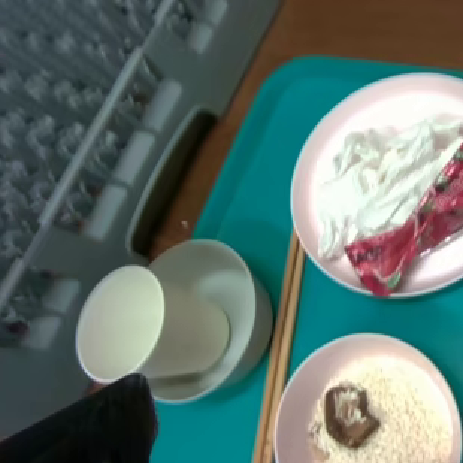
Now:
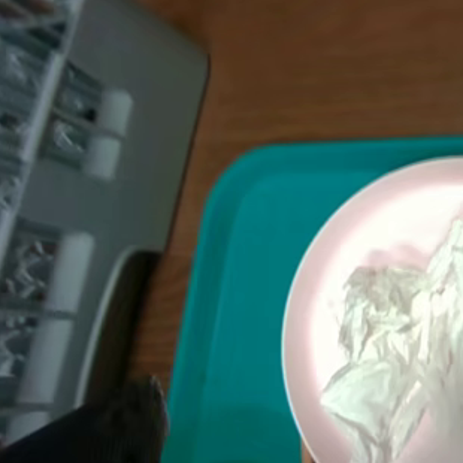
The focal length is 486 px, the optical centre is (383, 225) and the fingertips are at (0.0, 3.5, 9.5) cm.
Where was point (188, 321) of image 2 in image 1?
[227, 165]
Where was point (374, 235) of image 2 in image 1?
[370, 114]
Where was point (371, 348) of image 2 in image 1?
[352, 171]
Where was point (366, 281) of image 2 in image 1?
[358, 140]
